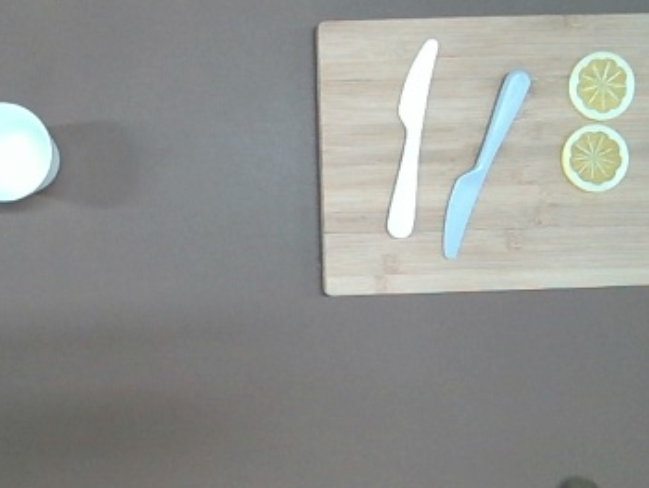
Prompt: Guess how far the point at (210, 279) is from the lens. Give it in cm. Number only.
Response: 63.1

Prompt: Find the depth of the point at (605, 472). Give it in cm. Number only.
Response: 68.6

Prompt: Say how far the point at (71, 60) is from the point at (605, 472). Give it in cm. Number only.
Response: 60.6

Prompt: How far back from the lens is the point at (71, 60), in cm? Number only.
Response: 60.8

